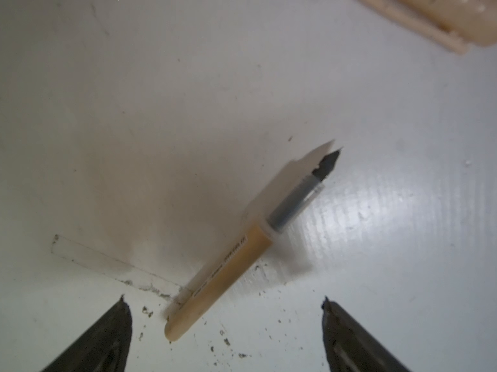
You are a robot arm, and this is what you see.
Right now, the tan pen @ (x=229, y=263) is 2.1 centimeters from the gripper tips.
